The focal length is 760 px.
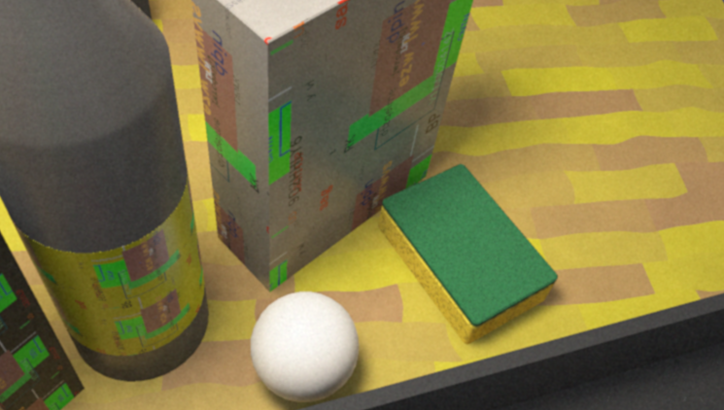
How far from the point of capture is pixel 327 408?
1.318 feet

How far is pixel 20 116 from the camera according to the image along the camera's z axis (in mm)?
282

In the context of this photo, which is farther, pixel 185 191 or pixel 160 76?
pixel 185 191

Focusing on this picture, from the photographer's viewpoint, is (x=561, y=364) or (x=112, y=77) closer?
(x=112, y=77)

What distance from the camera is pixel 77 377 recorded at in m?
0.455

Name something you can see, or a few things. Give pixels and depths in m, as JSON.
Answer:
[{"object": "ball", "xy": [304, 347], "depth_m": 0.433}, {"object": "sponge", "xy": [465, 252], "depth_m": 0.516}, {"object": "box", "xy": [321, 96], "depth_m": 0.397}]

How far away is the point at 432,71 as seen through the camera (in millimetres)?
475

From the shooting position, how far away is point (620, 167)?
2.023 feet

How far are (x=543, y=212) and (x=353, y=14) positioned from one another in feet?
0.908

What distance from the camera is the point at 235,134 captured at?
41.6 cm

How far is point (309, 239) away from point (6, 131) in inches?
9.86

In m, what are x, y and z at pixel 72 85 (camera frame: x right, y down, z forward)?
(-0.107, -0.044, 0.280)

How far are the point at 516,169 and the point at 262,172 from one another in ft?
0.849

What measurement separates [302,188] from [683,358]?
28.6cm

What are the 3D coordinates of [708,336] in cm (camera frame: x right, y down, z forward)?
(22.8, 8.7, 50.4)

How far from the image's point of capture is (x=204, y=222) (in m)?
0.549

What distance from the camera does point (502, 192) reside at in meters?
0.590
